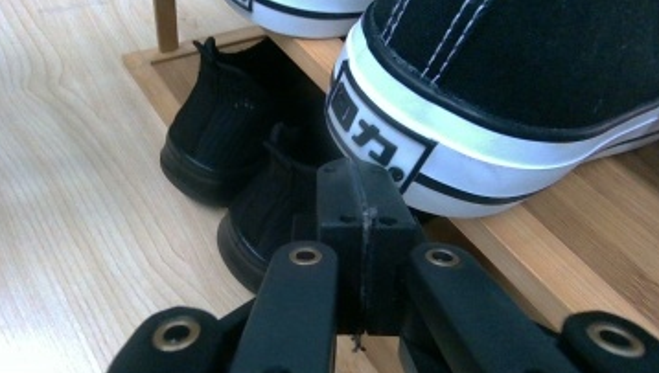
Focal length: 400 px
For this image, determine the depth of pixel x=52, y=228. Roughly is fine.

around 28 centimetres

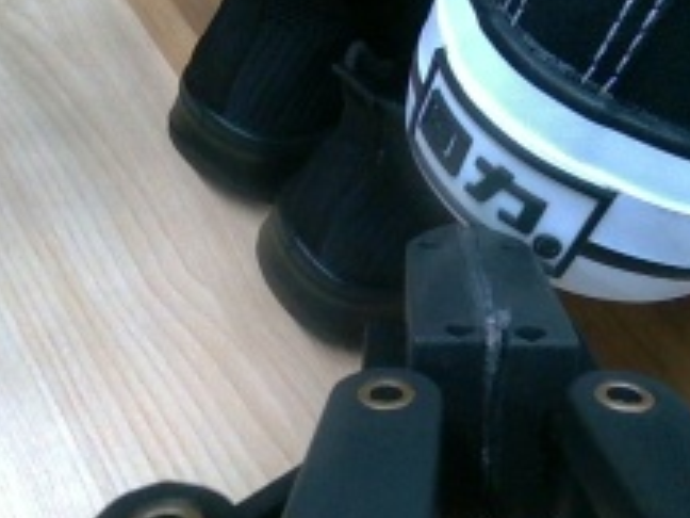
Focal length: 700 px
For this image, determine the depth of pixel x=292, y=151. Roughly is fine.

around 31 centimetres

